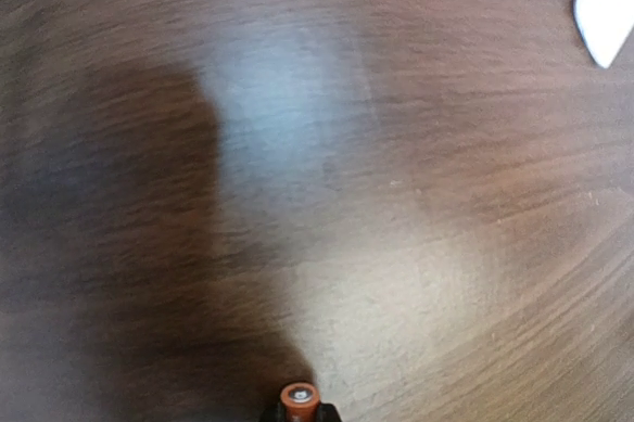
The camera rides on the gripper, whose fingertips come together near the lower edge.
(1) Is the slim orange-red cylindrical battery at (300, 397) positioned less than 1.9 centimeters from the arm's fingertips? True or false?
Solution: true
